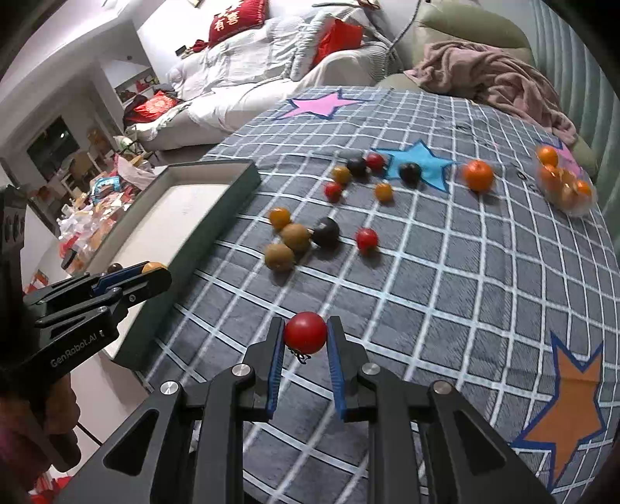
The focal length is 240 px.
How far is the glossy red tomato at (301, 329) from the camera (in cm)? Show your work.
Actual span ≈ 2.1 cm
Endpoints: (291, 317), (320, 350)
Span in pixels = √((320 - 291)² + (350 - 317)²) = 44 px
Depth = focal length × actual span / span in pixels = 240 × 2.1 / 44 = 11.5 cm
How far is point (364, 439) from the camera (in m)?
0.122
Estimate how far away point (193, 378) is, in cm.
17.1
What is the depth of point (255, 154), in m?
0.368
